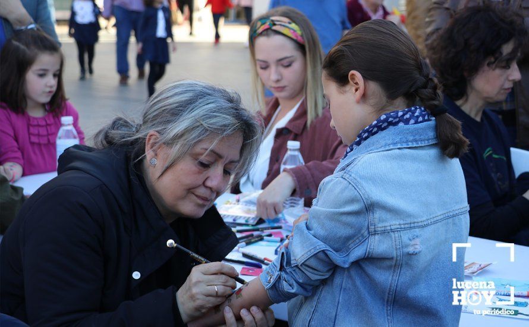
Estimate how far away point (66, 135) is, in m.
3.270
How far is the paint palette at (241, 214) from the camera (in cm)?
259.8
